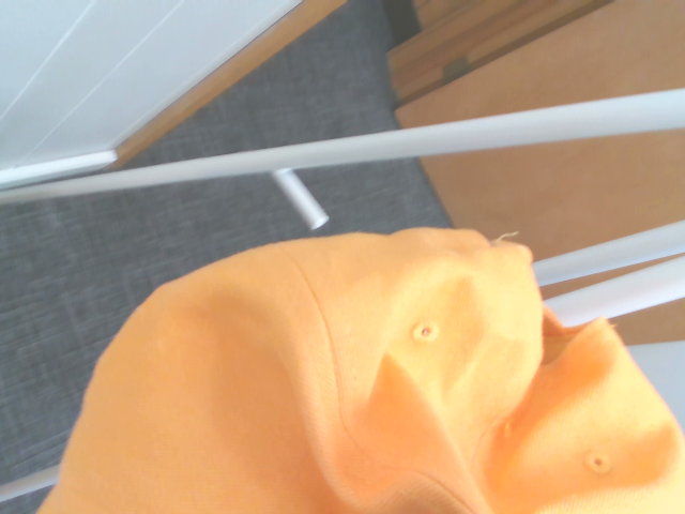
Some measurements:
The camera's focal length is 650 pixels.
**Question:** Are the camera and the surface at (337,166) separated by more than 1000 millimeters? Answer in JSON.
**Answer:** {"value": true}

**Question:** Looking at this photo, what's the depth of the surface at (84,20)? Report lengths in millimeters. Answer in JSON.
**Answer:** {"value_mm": 646}

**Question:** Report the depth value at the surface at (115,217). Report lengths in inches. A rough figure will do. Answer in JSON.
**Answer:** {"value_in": 53}

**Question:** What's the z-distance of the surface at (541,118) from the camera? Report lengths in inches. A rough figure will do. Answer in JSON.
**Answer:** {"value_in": 14}

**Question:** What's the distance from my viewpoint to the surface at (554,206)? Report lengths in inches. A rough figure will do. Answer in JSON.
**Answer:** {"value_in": 67}

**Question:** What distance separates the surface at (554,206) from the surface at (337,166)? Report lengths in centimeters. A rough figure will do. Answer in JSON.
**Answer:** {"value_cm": 57}

